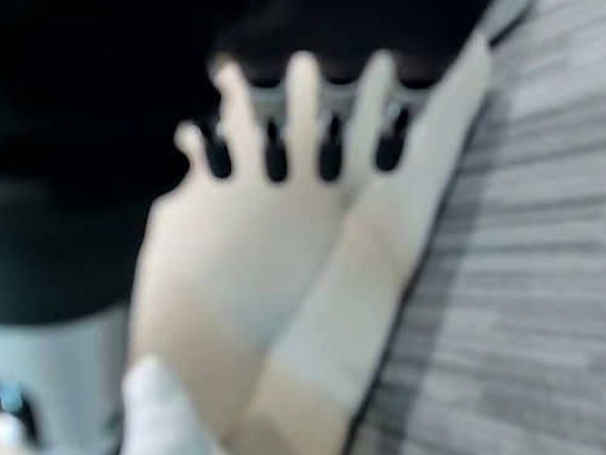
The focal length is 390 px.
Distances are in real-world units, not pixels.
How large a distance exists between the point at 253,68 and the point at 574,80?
37.93 inches

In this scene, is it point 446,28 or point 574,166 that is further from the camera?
point 574,166

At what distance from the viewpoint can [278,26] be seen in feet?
0.233

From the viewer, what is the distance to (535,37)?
103.0cm

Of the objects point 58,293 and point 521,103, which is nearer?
point 58,293

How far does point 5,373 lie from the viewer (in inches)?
4.40

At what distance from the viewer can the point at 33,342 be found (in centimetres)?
11.1

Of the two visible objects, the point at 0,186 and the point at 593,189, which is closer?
the point at 0,186

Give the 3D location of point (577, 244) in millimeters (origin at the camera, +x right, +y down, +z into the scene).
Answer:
(389, 24, 545)

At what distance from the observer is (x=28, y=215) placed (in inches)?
3.35

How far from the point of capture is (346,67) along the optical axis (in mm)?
84

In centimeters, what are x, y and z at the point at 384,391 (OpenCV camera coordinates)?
(12.1, 24.5, 56.8)

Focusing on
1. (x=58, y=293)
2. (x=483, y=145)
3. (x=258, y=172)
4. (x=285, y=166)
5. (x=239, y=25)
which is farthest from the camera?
(x=483, y=145)

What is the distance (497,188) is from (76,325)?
760 mm

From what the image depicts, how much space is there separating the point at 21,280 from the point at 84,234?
0.022 meters

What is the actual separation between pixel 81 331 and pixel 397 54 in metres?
0.113

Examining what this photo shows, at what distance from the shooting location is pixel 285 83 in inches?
4.43

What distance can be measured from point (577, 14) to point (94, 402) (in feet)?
4.185

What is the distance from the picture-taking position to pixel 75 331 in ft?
0.377

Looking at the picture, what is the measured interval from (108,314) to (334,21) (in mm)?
103

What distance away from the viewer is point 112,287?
0.367 feet

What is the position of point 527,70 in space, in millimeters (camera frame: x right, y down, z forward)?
(543, -378, 945)

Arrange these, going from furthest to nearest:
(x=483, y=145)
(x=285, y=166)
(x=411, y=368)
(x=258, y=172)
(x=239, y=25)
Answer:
(x=483, y=145) > (x=411, y=368) > (x=258, y=172) > (x=285, y=166) > (x=239, y=25)
